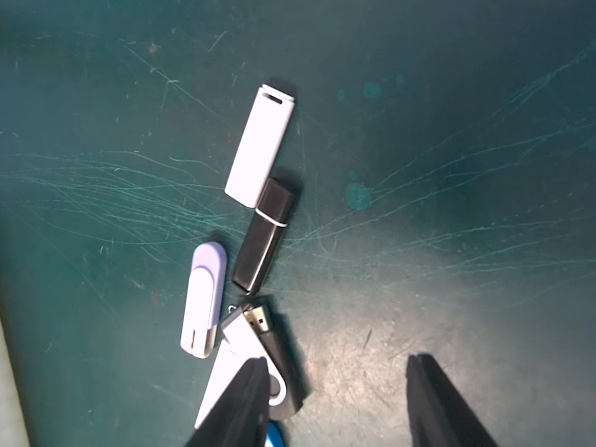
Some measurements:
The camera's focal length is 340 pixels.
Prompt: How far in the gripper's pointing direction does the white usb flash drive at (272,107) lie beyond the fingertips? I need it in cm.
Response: 10.7

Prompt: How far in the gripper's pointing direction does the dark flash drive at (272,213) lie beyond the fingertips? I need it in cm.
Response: 8.4

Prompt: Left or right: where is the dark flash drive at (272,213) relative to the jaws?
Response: left

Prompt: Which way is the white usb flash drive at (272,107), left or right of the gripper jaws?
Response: left

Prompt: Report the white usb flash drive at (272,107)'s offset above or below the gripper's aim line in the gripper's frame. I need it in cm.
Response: up: 4.8

